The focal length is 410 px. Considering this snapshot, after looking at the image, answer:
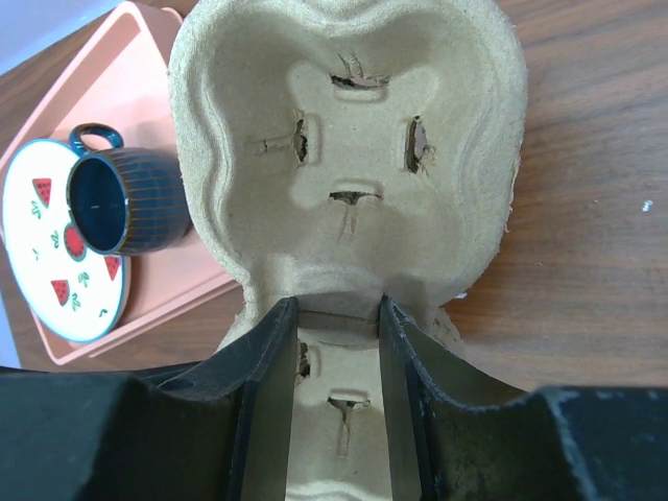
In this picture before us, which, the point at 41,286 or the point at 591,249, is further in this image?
the point at 41,286

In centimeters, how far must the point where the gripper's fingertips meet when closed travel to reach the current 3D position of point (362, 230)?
2.9

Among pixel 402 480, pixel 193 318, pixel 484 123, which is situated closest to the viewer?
pixel 402 480

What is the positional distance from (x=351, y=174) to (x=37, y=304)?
1.547 feet

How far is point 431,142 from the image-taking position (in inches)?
5.30

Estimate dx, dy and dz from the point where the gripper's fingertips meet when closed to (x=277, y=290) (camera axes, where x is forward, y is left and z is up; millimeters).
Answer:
(1, 22, 6)

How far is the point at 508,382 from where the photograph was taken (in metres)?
0.26

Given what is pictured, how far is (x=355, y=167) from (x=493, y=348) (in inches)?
6.79

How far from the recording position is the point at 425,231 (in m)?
0.14

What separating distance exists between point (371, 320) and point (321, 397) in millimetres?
49

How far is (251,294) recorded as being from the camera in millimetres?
148

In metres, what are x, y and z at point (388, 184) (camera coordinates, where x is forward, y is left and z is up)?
(0.147, -0.017, 0.026)

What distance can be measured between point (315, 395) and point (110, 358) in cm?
40.6

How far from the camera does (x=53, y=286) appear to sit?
449 millimetres

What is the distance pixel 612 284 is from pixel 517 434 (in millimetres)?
225

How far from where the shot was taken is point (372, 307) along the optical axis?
0.468 ft

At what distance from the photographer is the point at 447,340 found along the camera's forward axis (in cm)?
16.6

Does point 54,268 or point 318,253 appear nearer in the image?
point 318,253

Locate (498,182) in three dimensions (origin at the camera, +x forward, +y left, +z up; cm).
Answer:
(12.5, -4.8, 2.3)

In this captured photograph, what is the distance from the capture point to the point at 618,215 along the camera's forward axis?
217 millimetres

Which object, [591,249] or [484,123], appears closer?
[484,123]

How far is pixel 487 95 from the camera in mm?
114

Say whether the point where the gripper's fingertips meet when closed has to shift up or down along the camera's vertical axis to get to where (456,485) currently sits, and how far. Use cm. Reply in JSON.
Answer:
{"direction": "down", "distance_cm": 1.6}

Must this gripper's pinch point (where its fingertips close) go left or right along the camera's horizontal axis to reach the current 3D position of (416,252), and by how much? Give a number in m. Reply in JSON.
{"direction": "right", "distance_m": 0.028}

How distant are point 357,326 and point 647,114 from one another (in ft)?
0.61

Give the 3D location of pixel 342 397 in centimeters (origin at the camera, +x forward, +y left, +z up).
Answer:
(16.9, 0.0, -5.8)

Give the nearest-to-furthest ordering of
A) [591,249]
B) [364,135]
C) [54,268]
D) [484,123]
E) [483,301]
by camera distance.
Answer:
1. [484,123]
2. [364,135]
3. [591,249]
4. [483,301]
5. [54,268]
